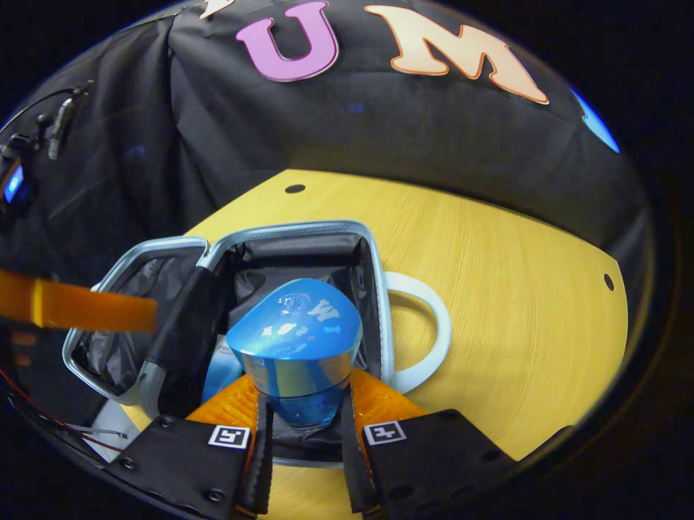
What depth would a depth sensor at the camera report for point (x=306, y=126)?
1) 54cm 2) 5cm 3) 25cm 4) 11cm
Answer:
1) 54cm
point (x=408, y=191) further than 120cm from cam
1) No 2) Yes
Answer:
1) No
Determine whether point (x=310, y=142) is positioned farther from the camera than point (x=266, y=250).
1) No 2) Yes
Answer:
2) Yes
